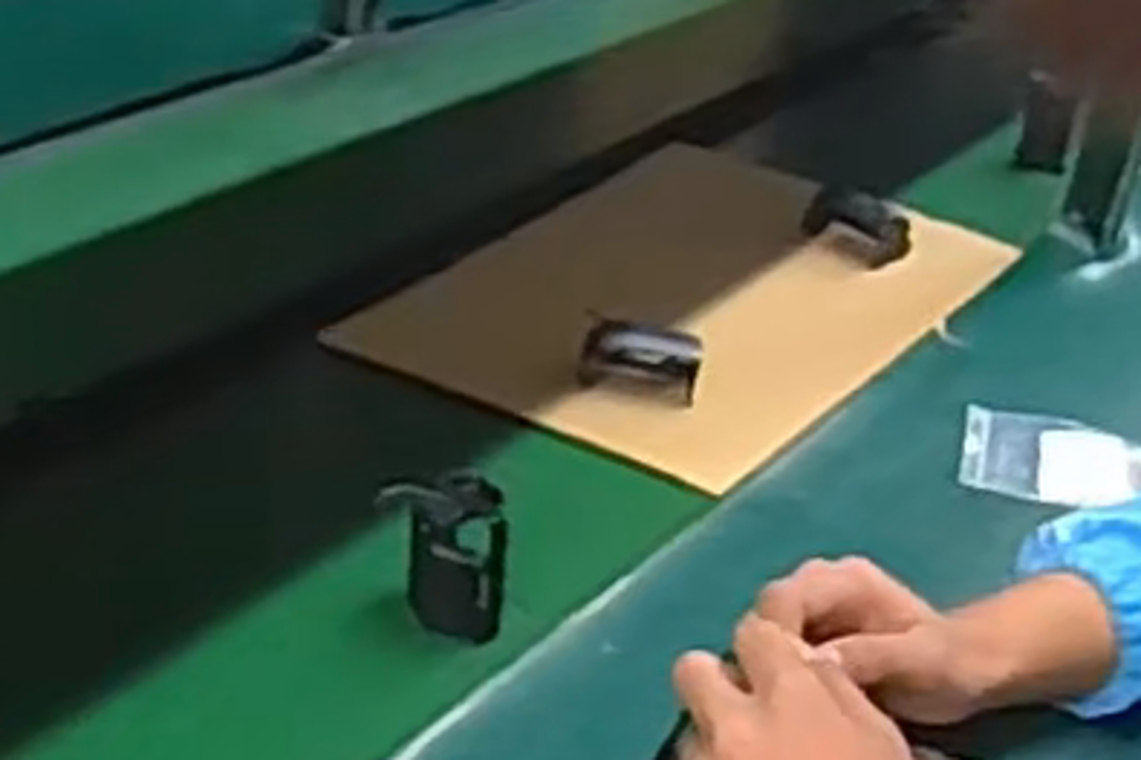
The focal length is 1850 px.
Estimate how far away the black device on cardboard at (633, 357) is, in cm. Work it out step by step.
Endpoints: (580, 347), (701, 371)
Actual span ≈ 7.6 cm
Span in the image = √((701 − 580)² + (371 − 347)²) = 123 px
Depth = focal length × actual span / span in the image = 1850 × 7.6 / 123 = 114.3 cm
